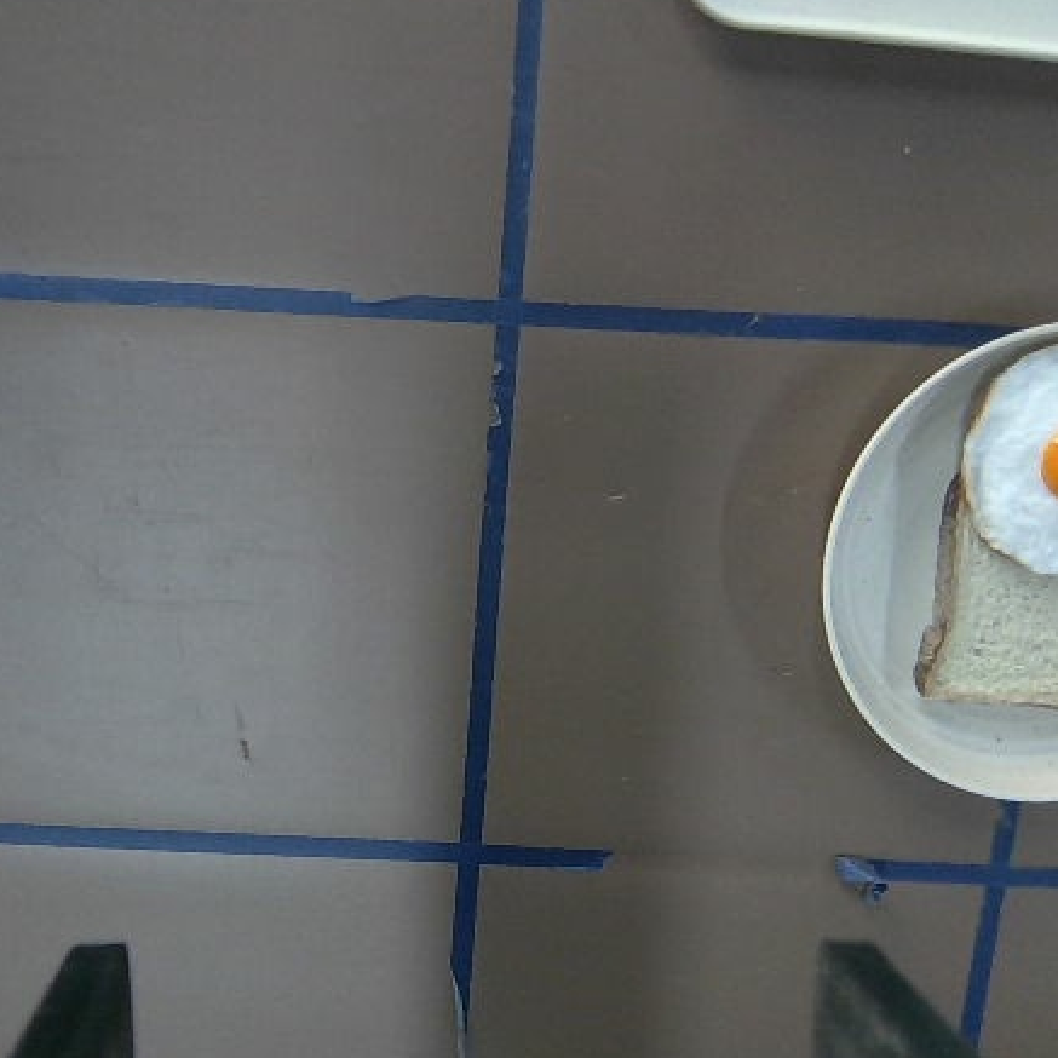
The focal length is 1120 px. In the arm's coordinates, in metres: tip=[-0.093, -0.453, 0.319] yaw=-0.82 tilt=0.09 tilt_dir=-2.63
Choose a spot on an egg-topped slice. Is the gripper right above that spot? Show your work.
Egg-topped slice: at (1056, 497)
Where the gripper would land: (422, 551)
Gap right in the picture: about 0.252 m
Gap up in the picture: about 0.026 m
Picture right, in the arm's axes = (cos(yaw), sin(yaw)) = (cos(-0.82), sin(-0.82)) = (0.682, -0.731)
Picture up, in the arm's axes = (-sin(yaw), cos(yaw)) = (0.731, 0.682)
Move = gap right * picture right + gap up * picture up = 0.252 * (0.682, -0.731) + 0.026 * (0.731, 0.682) = (0.191, -0.166) m
Goal = tip + move = (-0.093, -0.453) + (0.191, -0.166) = (0.098, -0.619) m
Length of the move = sqrt(0.191^2 + (-0.166)^2) = 0.253 m
Lined up (within 0.02 m)? 0.253 >= 0.02, so no
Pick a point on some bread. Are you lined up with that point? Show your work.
Bread: at (1013, 637)
Where the gripper would land: (422, 551)
Gap right in the picture: about 0.246 m
Gap up in the picture: about -0.034 m
Picture right, in the arm's axes = (cos(yaw), sin(yaw)) = (cos(-0.82), sin(-0.82)) = (0.682, -0.731)
Picture up, in the arm's axes = (-sin(yaw), cos(yaw)) = (0.731, 0.682)
Move = gap right * picture right + gap up * picture up = 0.246 * (0.682, -0.731) + (-0.034) * (0.731, 0.682) = (0.143, -0.203) m
Goal = tip + move = (-0.093, -0.453) + (0.143, -0.203) = (0.050, -0.656) m
Length of the move = sqrt(0.143^2 + (-0.203)^2) = 0.248 m
Lined up (within 0.02 m)? 0.248 >= 0.02, so no
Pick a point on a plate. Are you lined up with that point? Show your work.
Plate: at (1003, 751)
Where the gripper would land: (422, 551)
Gap right in the picture: about 0.252 m
Gap up in the picture: about -0.087 m
Picture right, in the arm's axes = (cos(yaw), sin(yaw)) = (cos(-0.82), sin(-0.82)) = (0.682, -0.731)
Picture up, in the arm's axes = (-sin(yaw), cos(yaw)) = (0.731, 0.682)
Move = gap right * picture right + gap up * picture up = 0.252 * (0.682, -0.731) + (-0.087) * (0.731, 0.682) = (0.108, -0.244) m
Goal = tip + move = (-0.093, -0.453) + (0.108, -0.244) = (0.015, -0.697) m
Length of the move = sqrt(0.108^2 + (-0.244)^2) = 0.267 m
Lined up (within 0.02 m)? 0.267 >= 0.02, so no
